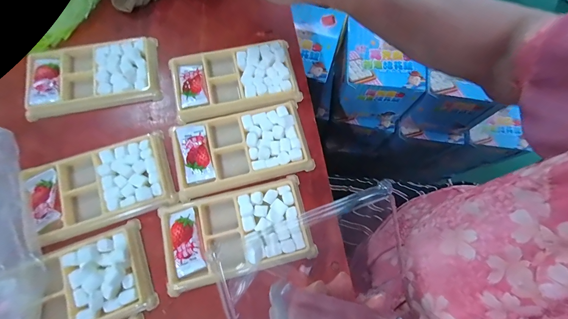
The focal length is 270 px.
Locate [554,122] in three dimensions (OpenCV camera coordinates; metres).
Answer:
(0.217, -0.030, 0.218)

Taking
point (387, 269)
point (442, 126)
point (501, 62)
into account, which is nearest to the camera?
point (501, 62)

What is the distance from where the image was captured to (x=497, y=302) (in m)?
0.190

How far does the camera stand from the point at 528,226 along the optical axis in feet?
0.605

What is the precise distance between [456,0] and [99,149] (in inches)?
14.55

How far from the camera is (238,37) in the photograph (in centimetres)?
33.4

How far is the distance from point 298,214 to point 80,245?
0.655 feet

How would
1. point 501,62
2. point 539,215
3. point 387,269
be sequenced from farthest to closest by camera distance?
point 387,269 → point 501,62 → point 539,215

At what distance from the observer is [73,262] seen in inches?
9.43

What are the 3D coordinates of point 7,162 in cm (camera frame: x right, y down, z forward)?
(-25.5, 0.3, 25.1)

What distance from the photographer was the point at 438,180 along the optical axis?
35.37 inches

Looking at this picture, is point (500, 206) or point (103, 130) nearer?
point (500, 206)

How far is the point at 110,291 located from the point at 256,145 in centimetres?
17.9

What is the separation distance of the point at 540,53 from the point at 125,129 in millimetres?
385

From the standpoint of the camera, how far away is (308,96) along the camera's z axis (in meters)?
0.308

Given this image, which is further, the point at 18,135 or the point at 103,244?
the point at 18,135

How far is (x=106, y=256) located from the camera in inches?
9.56

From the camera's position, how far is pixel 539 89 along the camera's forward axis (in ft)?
0.745

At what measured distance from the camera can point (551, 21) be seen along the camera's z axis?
9.44 inches

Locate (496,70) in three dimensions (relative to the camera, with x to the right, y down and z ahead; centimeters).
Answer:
(21.2, -8.9, 27.1)

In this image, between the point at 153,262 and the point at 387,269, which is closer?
the point at 153,262

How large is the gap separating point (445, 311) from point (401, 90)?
1.271 feet

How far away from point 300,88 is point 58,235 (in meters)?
0.278
